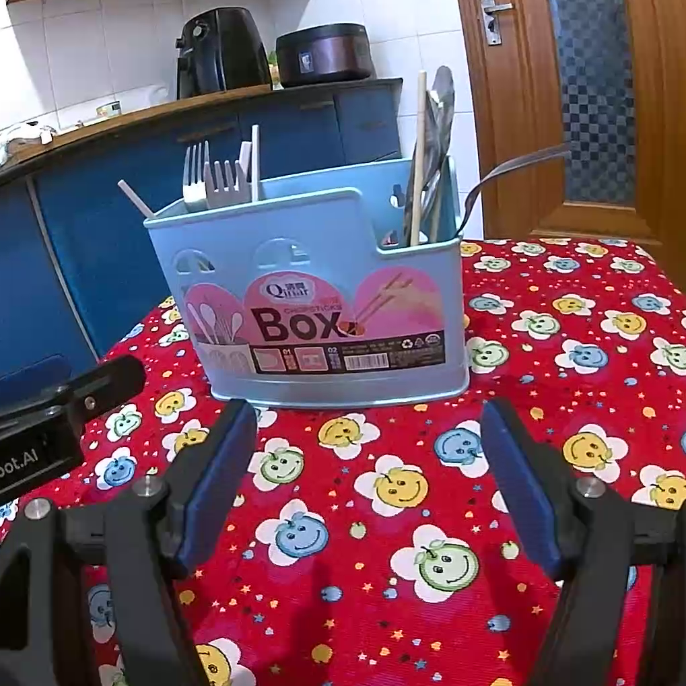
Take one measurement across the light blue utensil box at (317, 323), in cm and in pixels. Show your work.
Real size: about 15.7 cm
Edges: (296, 174), (330, 407)
Size in the image = sqrt((330 - 296)^2 + (407 - 174)^2) = 235 px
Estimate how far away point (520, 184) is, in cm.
132.6
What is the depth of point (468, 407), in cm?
24.6
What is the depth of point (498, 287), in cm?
37.4
